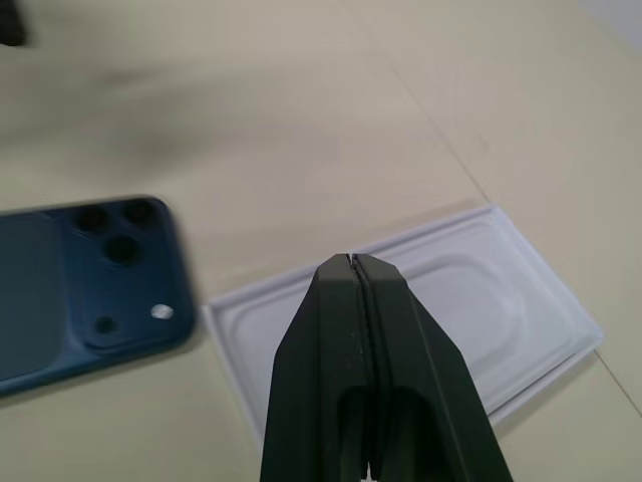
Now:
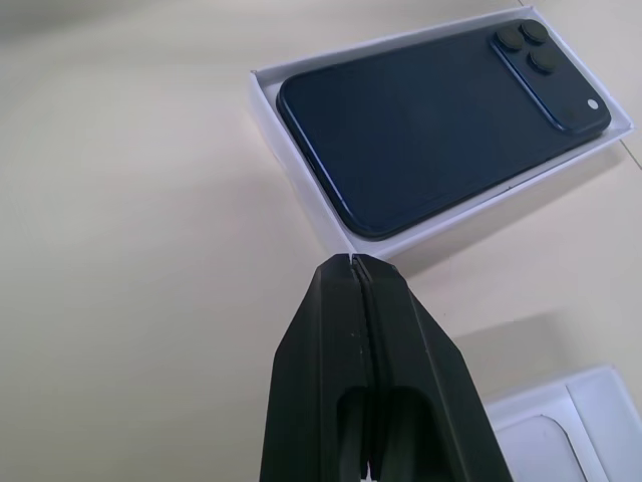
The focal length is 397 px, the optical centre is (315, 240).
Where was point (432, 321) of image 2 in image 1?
on the gripper
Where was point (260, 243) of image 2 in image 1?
out of view
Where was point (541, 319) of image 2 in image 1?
out of view
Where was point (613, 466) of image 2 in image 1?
out of view
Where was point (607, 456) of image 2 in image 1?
out of view
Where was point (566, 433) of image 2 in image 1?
out of view
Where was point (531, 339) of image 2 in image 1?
out of view
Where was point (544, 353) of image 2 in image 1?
out of view
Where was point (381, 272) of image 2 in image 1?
on the gripper
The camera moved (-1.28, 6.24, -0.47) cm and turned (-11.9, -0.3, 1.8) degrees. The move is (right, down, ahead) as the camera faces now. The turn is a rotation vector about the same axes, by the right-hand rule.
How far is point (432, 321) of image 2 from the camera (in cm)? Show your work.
In image 1: it moves with the camera, so can't triangulate
Depth ≈ 7.2 cm
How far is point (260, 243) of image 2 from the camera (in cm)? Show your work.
In image 1: out of view, so can't triangulate
Depth ≈ 14.9 cm
